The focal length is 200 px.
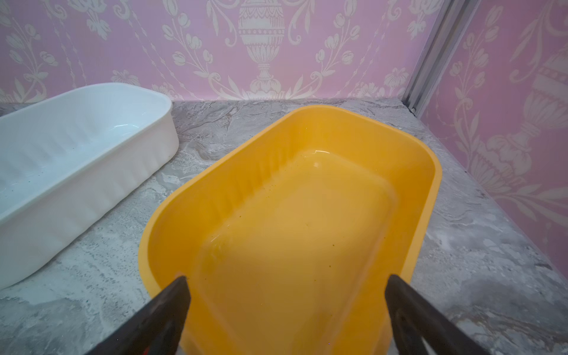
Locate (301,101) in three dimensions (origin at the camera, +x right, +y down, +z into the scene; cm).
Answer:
(3.2, -13.3, 39.9)

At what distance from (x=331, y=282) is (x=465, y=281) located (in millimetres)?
122

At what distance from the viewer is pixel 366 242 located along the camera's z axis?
19.7 centimetres

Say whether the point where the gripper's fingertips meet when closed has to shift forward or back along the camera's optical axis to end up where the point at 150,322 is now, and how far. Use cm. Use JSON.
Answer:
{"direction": "back", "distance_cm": 2.5}

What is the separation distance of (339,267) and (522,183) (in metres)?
0.283

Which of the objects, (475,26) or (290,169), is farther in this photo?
(475,26)

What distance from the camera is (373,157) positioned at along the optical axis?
24.7 centimetres

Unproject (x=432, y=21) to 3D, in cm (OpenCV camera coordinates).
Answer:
(26.2, -25.4, 35.5)

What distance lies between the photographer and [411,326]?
7.6cm

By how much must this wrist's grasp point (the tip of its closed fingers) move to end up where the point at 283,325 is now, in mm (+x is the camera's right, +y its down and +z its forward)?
(-1, 58, 58)

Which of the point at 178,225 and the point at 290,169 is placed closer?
the point at 178,225

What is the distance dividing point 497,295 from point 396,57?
1.261 ft

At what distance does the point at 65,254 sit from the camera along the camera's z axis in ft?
0.619

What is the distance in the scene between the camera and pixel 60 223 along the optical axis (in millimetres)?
175

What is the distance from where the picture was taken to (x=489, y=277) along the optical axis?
182mm

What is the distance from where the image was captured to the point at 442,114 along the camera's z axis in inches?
14.90

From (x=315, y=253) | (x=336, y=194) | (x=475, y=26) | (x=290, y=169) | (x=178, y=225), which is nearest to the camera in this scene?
(x=178, y=225)

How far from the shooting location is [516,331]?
0.508ft

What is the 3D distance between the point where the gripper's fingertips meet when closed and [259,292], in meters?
0.084

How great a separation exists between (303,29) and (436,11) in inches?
9.08

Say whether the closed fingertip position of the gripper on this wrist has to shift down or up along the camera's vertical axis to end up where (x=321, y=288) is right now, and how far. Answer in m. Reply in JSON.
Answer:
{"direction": "down", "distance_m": 0.041}

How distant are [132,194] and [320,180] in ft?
0.746

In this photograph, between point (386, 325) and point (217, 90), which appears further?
point (217, 90)

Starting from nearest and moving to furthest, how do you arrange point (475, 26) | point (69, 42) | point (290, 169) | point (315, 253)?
1. point (315, 253)
2. point (290, 169)
3. point (475, 26)
4. point (69, 42)

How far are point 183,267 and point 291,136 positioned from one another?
169mm

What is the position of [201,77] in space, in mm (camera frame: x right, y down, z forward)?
(-168, -179, 399)

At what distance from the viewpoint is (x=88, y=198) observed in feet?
0.620
